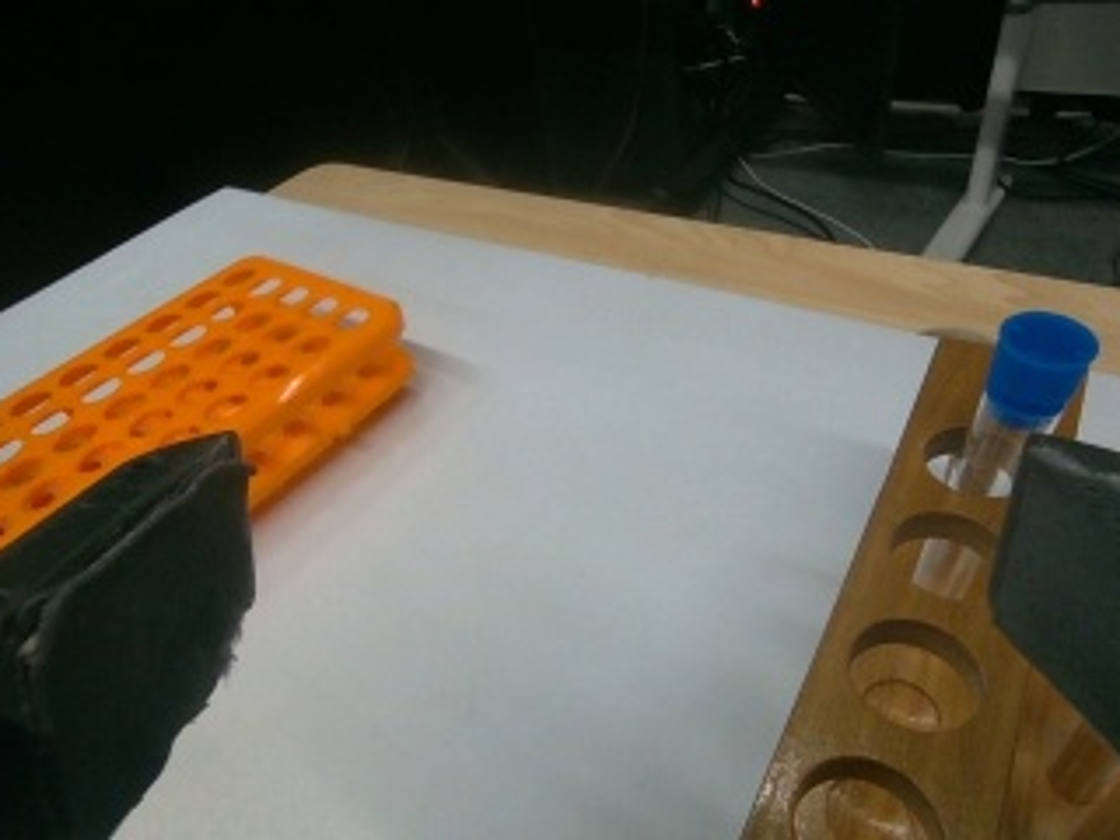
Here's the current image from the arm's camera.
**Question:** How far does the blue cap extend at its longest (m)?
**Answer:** 0.021

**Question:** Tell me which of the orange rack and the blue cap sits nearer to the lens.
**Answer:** blue cap

